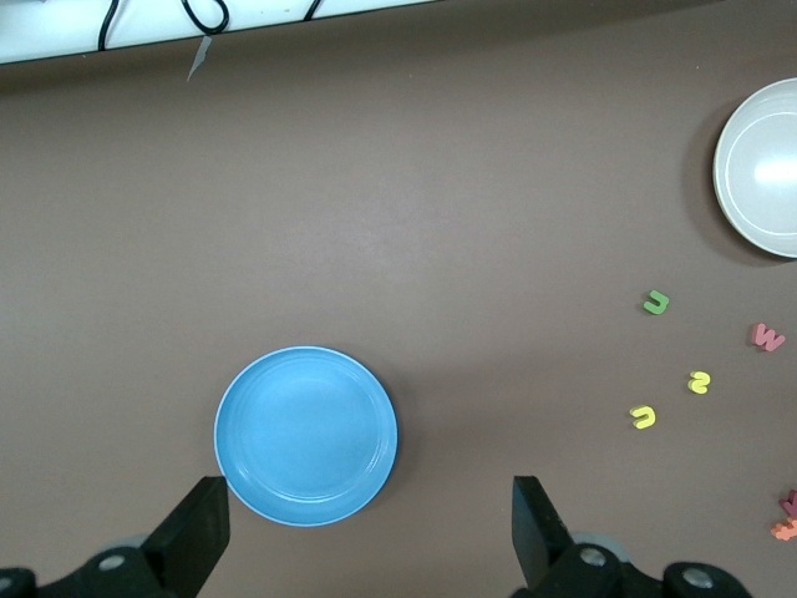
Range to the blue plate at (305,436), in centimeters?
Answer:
I'd say 54.0 centimeters.
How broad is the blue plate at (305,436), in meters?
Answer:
It measures about 0.198 meters.
